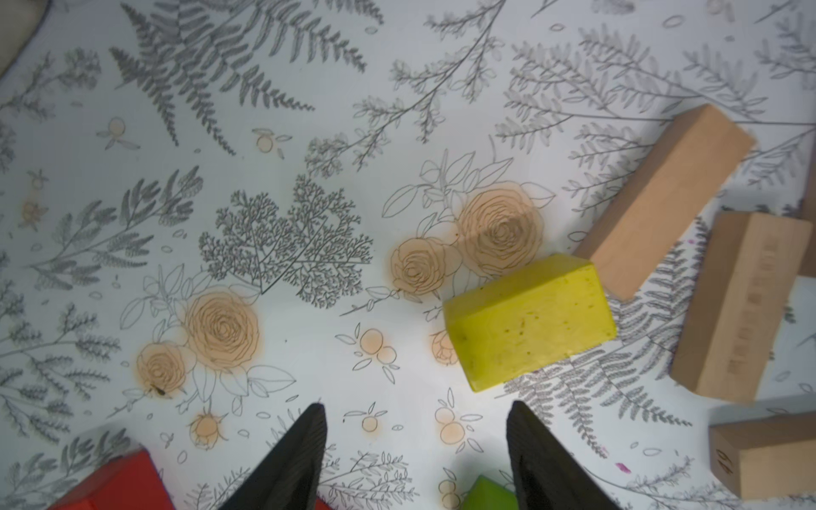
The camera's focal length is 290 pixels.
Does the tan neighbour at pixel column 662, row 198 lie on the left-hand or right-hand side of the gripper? Right
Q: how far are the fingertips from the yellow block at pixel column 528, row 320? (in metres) 0.054 metres
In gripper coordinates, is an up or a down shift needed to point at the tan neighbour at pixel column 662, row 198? Up
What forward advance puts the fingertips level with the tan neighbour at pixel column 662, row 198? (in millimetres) 51 millimetres
